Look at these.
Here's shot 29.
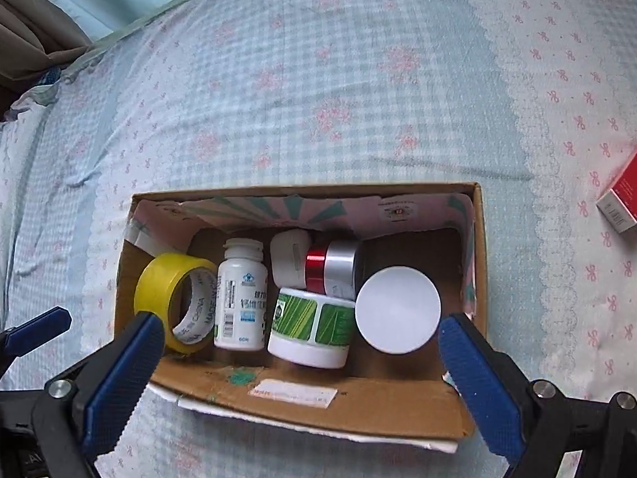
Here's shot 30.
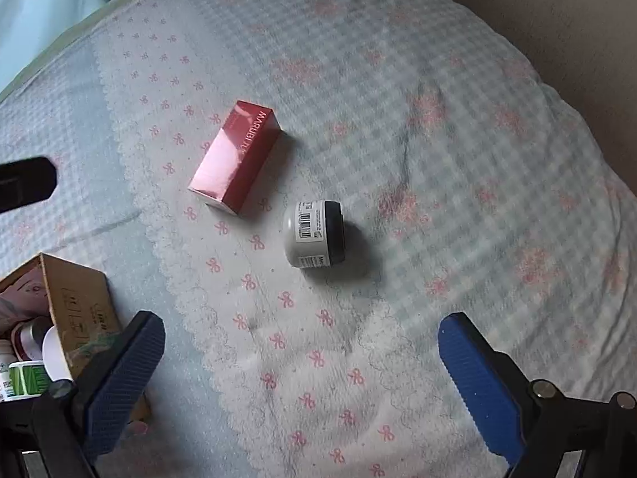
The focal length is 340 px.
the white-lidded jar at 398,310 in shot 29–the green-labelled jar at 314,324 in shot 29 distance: 2.6 inches.
